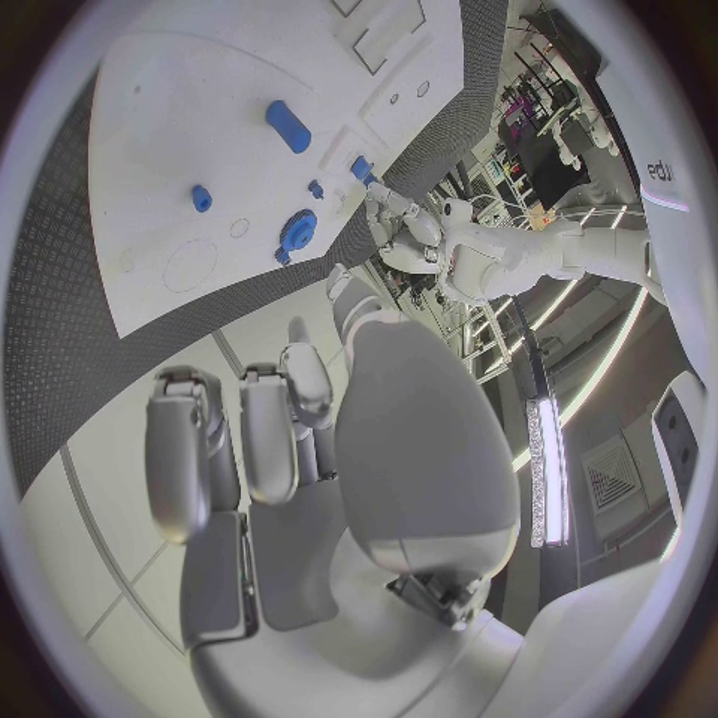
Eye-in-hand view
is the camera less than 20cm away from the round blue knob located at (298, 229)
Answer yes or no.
No.
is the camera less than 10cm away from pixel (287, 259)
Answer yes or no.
No.
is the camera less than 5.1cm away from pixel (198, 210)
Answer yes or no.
No.
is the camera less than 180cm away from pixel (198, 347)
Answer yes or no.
Yes.
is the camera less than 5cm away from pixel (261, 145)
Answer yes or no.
No.
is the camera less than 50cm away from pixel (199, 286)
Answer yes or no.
Yes.
